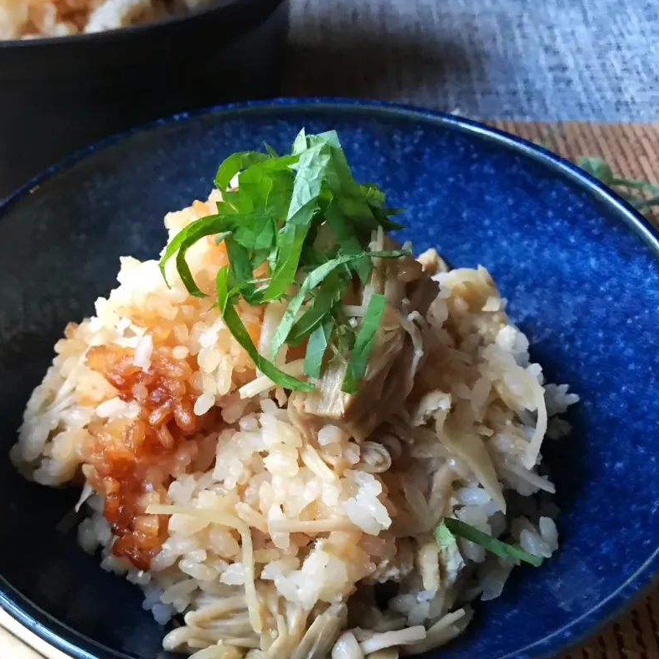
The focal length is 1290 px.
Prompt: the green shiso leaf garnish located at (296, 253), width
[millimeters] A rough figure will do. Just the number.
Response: 46

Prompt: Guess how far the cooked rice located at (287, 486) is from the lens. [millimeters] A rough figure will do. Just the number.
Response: 253

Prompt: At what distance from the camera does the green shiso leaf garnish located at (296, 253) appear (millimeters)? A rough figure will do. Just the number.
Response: 248

